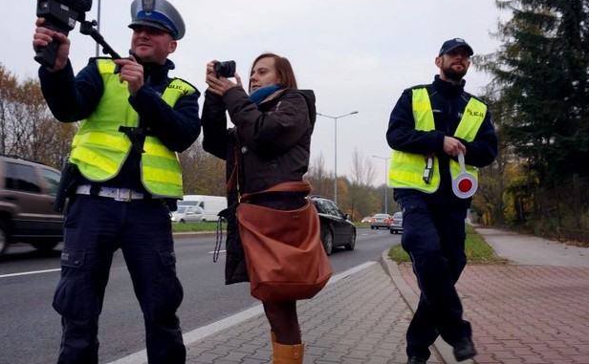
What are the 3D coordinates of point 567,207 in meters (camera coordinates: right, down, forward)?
(8.81, 0.84, 18.71)

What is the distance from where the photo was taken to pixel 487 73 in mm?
25976

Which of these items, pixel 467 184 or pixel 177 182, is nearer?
pixel 177 182

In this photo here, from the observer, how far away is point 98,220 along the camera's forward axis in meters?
2.58

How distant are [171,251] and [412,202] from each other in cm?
153

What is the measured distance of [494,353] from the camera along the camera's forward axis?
13.2ft

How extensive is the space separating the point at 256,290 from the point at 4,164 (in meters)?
8.97

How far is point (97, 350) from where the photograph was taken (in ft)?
8.45

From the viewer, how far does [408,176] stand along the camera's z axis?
11.7 feet

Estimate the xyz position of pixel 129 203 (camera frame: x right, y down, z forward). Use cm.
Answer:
(-77, 10, 265)

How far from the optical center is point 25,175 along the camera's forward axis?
10395 mm

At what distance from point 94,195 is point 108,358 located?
202 cm

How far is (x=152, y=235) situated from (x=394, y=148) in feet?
5.54

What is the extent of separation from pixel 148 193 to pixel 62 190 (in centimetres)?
40

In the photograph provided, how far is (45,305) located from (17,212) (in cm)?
446

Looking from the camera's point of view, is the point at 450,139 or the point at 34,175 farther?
the point at 34,175

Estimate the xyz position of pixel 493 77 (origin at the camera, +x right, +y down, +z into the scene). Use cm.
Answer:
(841, -439, 2449)

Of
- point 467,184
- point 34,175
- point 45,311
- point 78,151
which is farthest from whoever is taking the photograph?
point 34,175

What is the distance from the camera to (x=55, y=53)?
2.32 m

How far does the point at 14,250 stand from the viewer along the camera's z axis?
40.2 feet

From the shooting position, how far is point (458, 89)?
147 inches

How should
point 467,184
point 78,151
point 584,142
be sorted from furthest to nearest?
1. point 584,142
2. point 467,184
3. point 78,151

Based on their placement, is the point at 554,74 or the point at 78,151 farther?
the point at 554,74
